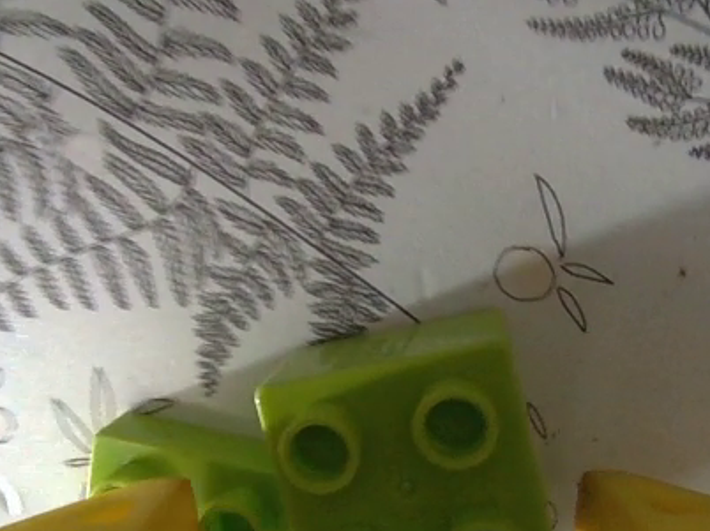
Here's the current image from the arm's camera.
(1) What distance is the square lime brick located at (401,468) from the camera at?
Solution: Roughly 8.4 centimetres.
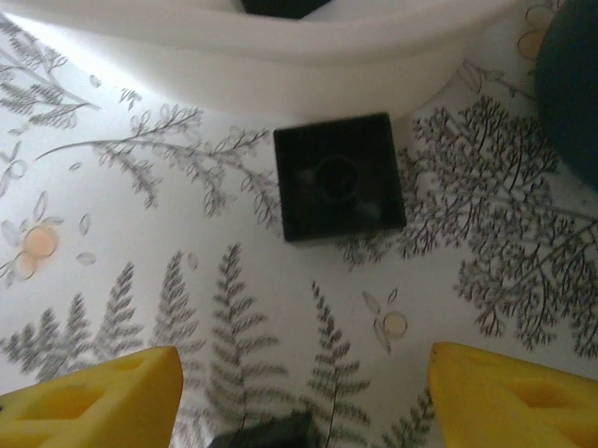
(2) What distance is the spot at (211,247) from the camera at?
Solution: Roughly 12.3 centimetres.
